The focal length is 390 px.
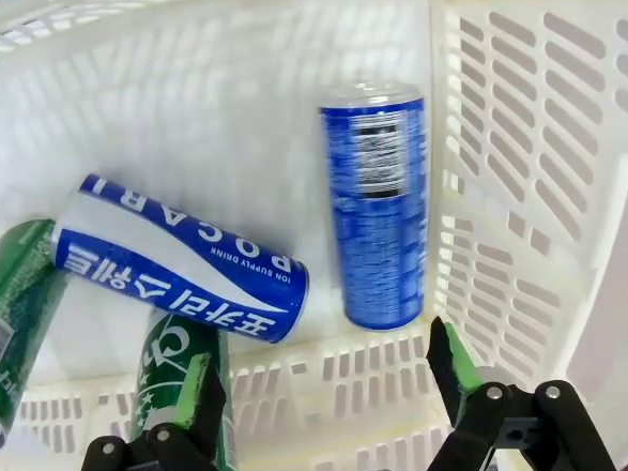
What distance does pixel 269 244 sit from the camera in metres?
0.237

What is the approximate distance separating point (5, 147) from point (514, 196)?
276 mm

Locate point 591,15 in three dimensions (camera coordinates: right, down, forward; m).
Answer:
(0.095, -0.075, 0.092)

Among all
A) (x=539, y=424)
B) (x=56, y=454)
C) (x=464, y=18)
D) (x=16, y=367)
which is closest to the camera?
(x=539, y=424)

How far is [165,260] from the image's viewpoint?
0.563 ft

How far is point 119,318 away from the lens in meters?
0.238

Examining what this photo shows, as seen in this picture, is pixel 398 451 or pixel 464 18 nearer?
pixel 464 18

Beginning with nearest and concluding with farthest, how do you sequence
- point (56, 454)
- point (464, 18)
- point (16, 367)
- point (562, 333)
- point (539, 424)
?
point (539, 424), point (16, 367), point (562, 333), point (464, 18), point (56, 454)

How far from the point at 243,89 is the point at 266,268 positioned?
95 mm

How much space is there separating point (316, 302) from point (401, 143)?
0.431 ft

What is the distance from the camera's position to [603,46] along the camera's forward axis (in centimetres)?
9.2

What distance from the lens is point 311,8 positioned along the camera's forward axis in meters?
0.179

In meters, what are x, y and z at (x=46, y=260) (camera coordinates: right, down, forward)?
(-0.140, 0.013, 0.170)

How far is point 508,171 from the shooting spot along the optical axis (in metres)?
0.167

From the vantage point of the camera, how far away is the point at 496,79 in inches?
6.25

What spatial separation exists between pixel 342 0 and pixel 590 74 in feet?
0.428

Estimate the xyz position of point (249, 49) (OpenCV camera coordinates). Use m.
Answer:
(-0.033, -0.096, 0.184)

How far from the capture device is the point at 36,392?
242mm

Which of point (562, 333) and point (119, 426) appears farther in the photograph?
point (119, 426)

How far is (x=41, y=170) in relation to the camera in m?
0.184

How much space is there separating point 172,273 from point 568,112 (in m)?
0.182

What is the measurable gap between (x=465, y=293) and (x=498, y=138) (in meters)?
0.102

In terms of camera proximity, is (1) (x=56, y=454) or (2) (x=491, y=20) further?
(1) (x=56, y=454)
